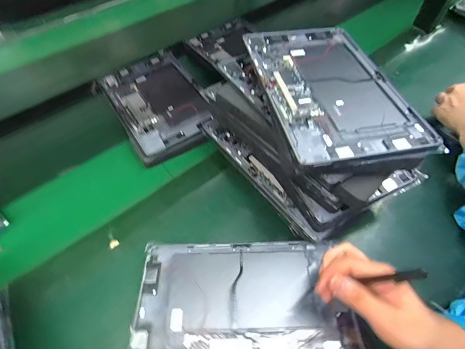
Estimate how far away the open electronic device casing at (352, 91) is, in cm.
35.7
